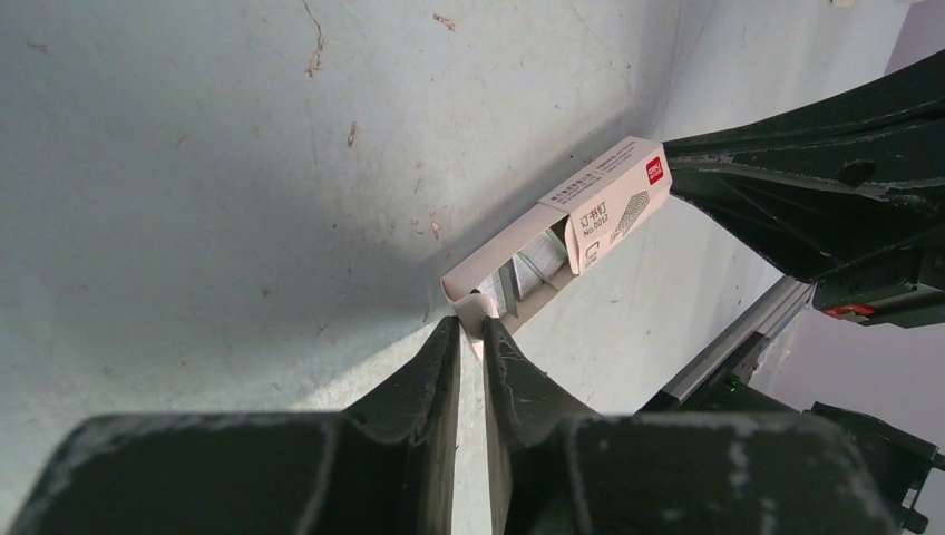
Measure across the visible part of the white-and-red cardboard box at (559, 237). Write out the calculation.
Physical span ≈ 3.0 cm
Edges: (534, 206), (586, 271)
Span in the image = √((586 - 534)² + (271 - 206)²) = 83 px
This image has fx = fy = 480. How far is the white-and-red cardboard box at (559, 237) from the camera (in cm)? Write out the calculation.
Depth = focal length · physical span / span in the image = 480 · 3.0 / 83 = 17.3 cm
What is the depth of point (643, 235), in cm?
23.8
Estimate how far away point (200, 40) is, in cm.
8.6
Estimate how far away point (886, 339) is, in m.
0.591
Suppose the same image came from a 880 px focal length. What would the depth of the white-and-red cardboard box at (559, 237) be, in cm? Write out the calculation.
Depth = focal length · physical span / span in the image = 880 · 3.0 / 83 = 31.8 cm
